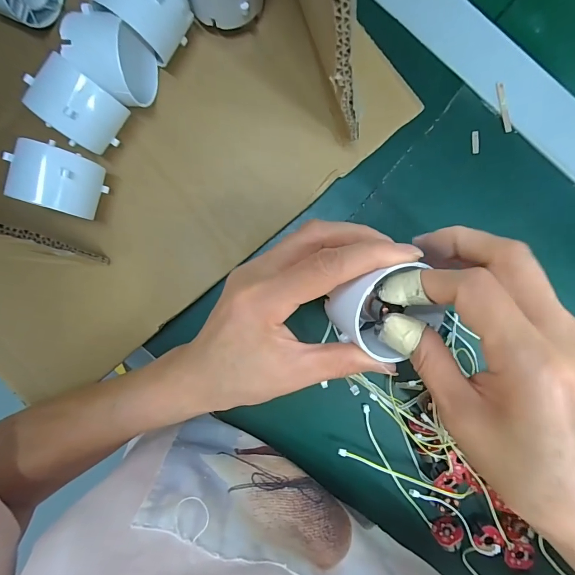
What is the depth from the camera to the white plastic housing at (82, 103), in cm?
22.7
